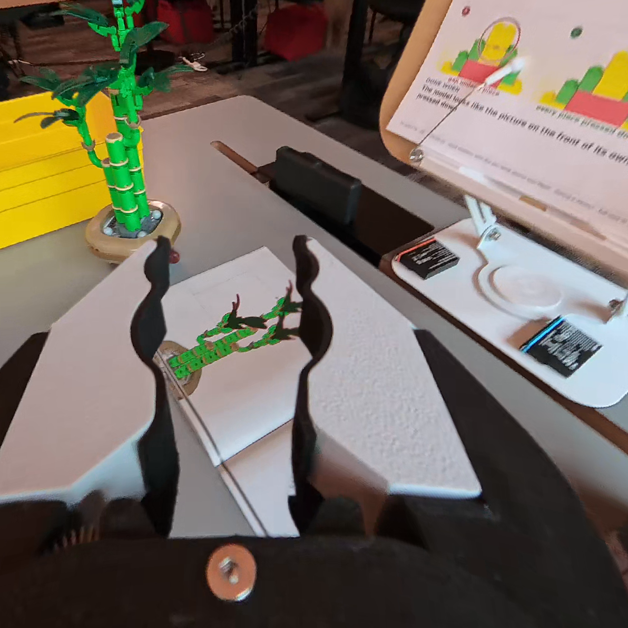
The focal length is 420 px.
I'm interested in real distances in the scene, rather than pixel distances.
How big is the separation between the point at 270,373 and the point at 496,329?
218 mm

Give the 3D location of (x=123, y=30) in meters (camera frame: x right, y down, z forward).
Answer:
(-0.162, -0.241, 0.317)

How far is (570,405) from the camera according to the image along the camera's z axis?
39.6cm

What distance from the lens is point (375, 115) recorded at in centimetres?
231.1

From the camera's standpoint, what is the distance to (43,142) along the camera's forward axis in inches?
22.13

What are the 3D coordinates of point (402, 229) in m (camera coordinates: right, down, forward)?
(0.102, -0.107, 0.543)

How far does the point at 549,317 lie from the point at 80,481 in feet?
1.52

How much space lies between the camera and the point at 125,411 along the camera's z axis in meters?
0.07

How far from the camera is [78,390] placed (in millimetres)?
74

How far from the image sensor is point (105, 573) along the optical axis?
0.05 metres

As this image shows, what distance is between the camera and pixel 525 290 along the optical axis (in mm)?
467

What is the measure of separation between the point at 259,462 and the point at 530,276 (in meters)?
0.34

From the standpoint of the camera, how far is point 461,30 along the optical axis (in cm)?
35.2

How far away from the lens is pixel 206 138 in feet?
2.23

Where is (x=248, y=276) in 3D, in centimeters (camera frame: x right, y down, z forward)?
(-7.6, -4.2, 45.6)
